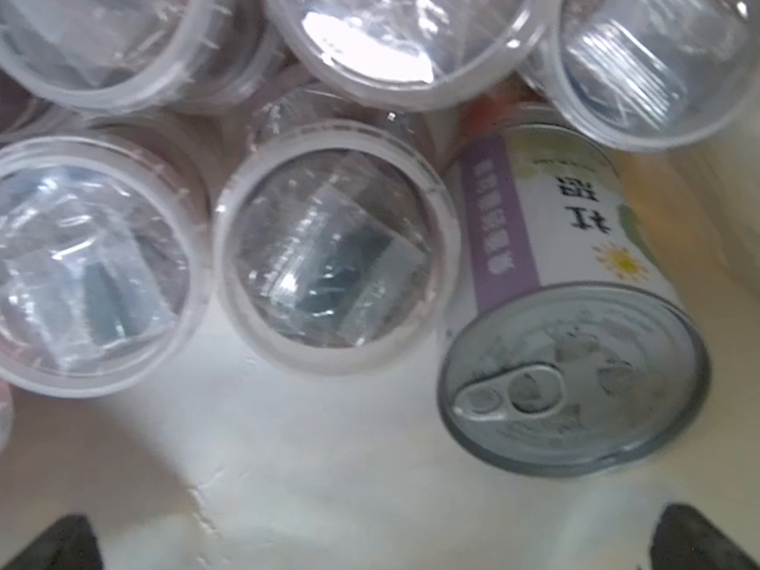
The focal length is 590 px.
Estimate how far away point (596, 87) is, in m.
0.164
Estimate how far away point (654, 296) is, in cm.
14.4
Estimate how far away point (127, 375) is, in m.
0.164
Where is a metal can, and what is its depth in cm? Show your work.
Pixel: (575, 371)
Edge pixels: (449, 345), (645, 245)
Size in the image = √((645 − 449)² + (345 − 245)²) = 220 px
Real size ≈ 5.7 cm
Distance from the camera = focal length × real size / size in the image = 590 × 5.7 / 220 = 15.3 cm
